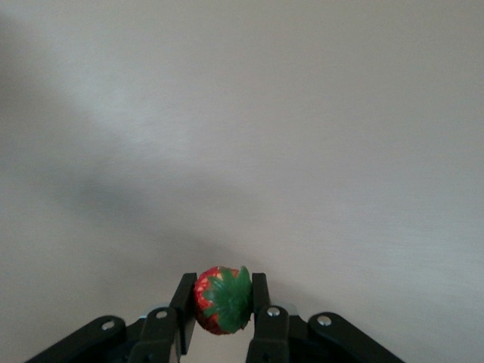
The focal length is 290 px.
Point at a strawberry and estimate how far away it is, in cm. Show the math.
Location: (222, 289)
Edges: (222, 267), (222, 333)
Apparent span = 333 - 267 = 66 px
True span ≈ 2.9 cm
Depth = focal length · true span / apparent span = 290 · 2.9 / 66 = 12.7 cm
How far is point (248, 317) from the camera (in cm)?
14.0
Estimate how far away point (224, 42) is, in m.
0.23
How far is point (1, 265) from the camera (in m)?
0.23
